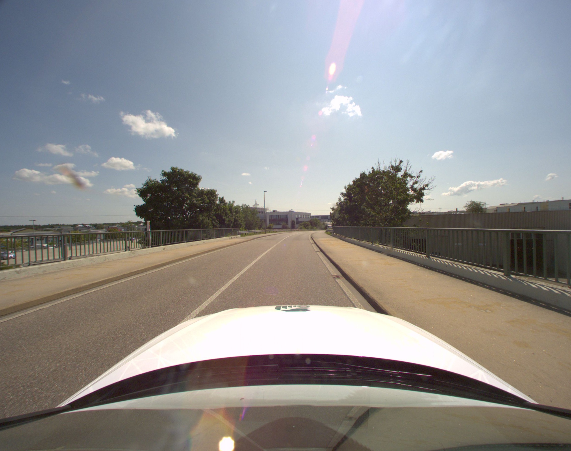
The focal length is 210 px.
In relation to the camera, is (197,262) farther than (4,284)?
Yes

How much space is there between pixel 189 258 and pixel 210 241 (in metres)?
8.67

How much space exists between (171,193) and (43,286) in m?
19.3

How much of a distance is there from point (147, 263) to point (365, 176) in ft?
80.7

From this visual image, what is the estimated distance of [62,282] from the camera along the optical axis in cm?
532

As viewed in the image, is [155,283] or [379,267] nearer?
[155,283]

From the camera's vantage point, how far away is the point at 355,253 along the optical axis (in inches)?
383

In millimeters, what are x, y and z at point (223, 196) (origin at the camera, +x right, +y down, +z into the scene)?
(-8869, -3690, 28653)

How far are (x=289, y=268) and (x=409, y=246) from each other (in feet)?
14.7

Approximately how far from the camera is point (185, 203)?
24.4 meters

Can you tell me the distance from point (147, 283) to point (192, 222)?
18737mm

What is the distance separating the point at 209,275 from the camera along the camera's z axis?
259 inches

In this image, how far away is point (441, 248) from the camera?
605cm

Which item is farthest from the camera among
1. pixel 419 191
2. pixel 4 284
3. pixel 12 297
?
pixel 419 191

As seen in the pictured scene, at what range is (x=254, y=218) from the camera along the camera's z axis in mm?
41403

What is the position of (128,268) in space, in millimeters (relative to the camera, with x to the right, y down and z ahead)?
(-5331, 1435, 7079)

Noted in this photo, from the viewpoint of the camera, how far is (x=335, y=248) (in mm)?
11983

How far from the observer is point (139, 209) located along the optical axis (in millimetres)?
21785

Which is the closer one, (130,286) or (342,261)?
(130,286)

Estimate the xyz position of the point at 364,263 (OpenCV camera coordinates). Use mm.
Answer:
(2566, 1327, 7359)

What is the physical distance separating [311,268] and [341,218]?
134ft

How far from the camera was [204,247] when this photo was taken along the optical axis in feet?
46.5

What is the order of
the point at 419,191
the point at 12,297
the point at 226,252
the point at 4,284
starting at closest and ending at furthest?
the point at 12,297
the point at 4,284
the point at 226,252
the point at 419,191
